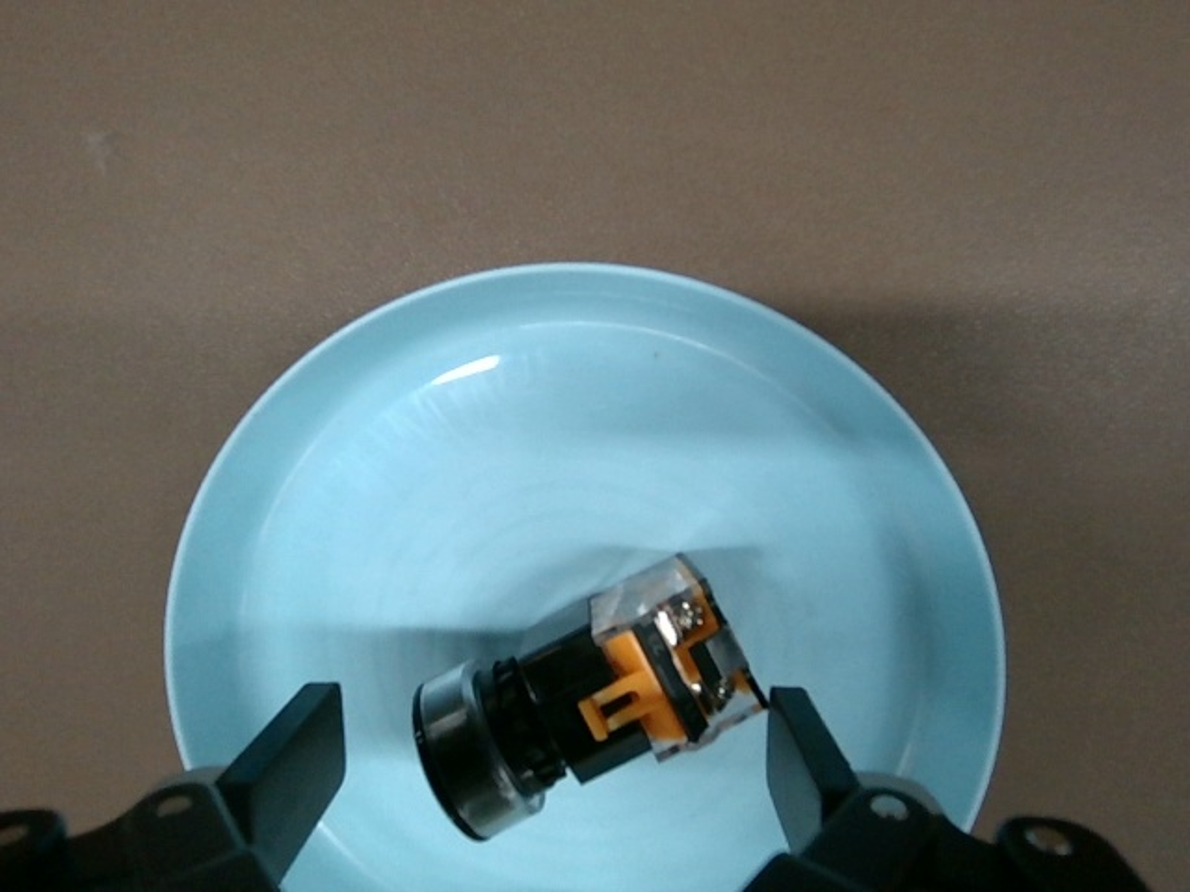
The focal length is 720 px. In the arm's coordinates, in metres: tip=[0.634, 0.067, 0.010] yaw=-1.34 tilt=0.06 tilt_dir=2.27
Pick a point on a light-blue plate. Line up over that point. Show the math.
Light-blue plate: at (372, 485)
Where the gripper would land: (555, 726)
Gap right in the picture ~ -0.043 m
Gap up in the picture ~ 0.055 m
Picture right, in the arm's axes = (cos(yaw), sin(yaw)) = (cos(-1.34), sin(-1.34)) = (0.229, -0.973)
Picture up, in the arm's axes = (-sin(yaw), cos(yaw)) = (0.973, 0.229)
Move = gap right * picture right + gap up * picture up = -0.043 * (0.229, -0.973) + 0.055 * (0.973, 0.229) = (0.044, 0.054) m
Goal = tip + move = (0.634, 0.067) + (0.044, 0.054) = (0.678, 0.121) m
Length of the move = sqrt(0.044**2 + 0.054**2) = 0.070 m
Lined up before the move (within 0.02 m)? 0.070 >= 0.02, so no
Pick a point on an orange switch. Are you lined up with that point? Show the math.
Orange switch: at (590, 692)
Where the gripper would land: (555, 726)
Gap right in the picture ~ 0.009 m
Gap up in the picture ~ 0.015 m
Picture right, in the arm's axes = (cos(yaw), sin(yaw)) = (cos(-1.34), sin(-1.34)) = (0.229, -0.973)
Picture up, in the arm's axes = (-sin(yaw), cos(yaw)) = (0.973, 0.229)
Move = gap right * picture right + gap up * picture up = 0.009 * (0.229, -0.973) + 0.015 * (0.973, 0.229) = (0.017, -0.005) m
Goal = tip + move = (0.634, 0.067) + (0.017, -0.005) = (0.651, 0.062) m
Length of the move = sqrt(0.017**2 + (-0.005)**2) = 0.018 m
Lined up (within 0.02 m)? 0.018 < 0.02, so yes
